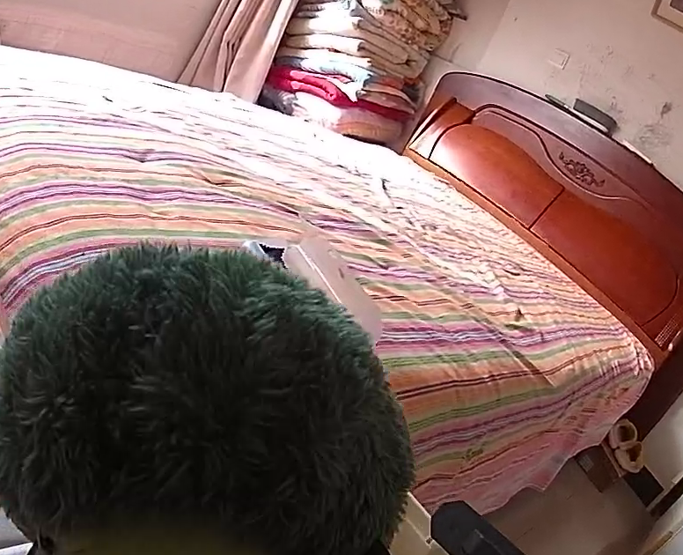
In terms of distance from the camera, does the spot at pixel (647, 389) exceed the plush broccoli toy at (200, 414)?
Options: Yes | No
Yes
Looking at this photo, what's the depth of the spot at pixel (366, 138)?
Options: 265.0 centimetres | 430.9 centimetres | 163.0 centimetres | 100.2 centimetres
265.0 centimetres
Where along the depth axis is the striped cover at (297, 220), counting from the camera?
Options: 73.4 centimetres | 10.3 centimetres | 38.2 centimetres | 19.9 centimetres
73.4 centimetres
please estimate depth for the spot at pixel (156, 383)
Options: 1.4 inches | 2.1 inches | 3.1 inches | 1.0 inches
3.1 inches
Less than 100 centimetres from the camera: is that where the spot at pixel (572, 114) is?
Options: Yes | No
No
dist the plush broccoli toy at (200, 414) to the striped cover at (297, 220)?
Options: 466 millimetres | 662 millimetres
662 millimetres
